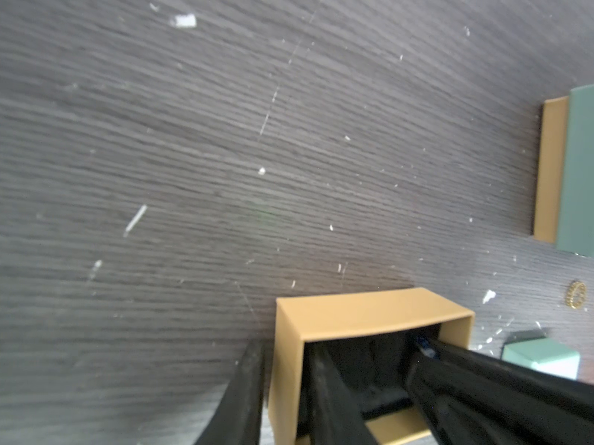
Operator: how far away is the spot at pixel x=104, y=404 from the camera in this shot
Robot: Maybe 77 millimeters.
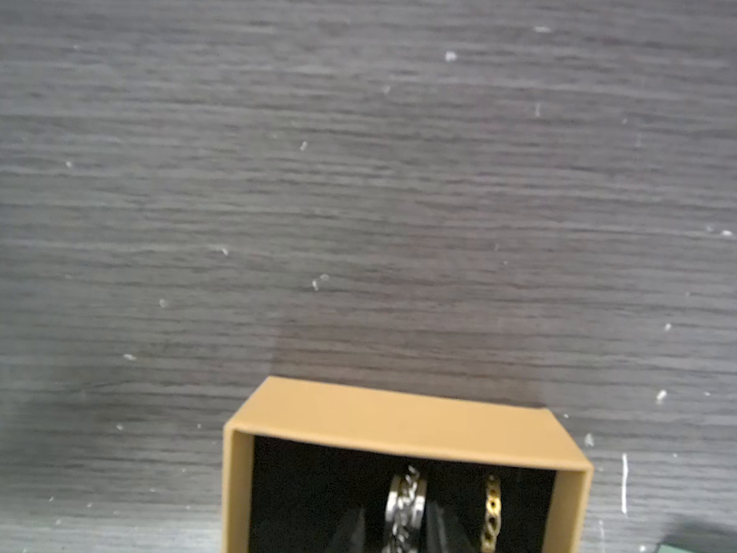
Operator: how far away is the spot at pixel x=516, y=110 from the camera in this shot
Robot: Maybe 97 millimeters.
